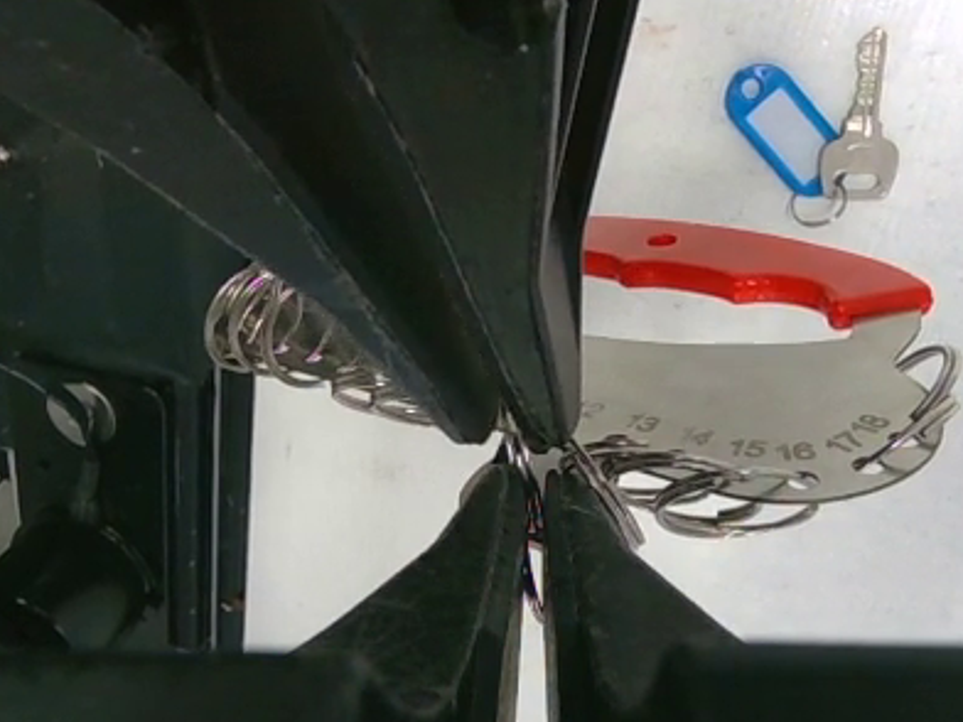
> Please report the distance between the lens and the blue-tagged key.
About 30.6 cm
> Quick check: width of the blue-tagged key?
About 2.1 cm
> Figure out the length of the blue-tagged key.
About 3.9 cm
